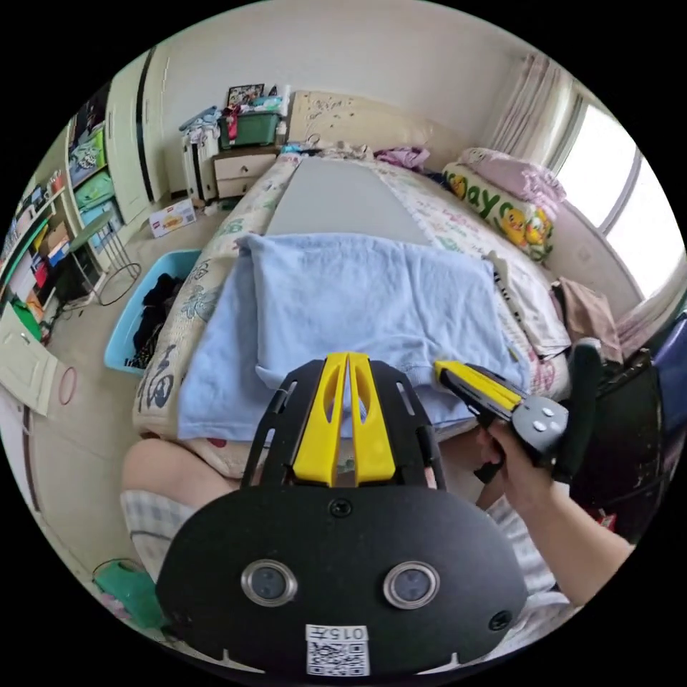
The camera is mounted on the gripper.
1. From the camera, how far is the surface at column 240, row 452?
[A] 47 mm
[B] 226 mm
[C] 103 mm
[B]
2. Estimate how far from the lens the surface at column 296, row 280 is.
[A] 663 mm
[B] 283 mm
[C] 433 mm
[B]
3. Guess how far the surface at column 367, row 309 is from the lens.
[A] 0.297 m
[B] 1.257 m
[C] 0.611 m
[A]
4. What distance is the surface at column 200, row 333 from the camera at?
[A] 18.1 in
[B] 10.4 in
[B]
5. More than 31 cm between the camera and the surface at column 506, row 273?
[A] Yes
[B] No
[A]
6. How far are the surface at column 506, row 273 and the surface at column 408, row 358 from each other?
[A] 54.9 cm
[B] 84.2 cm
[A]
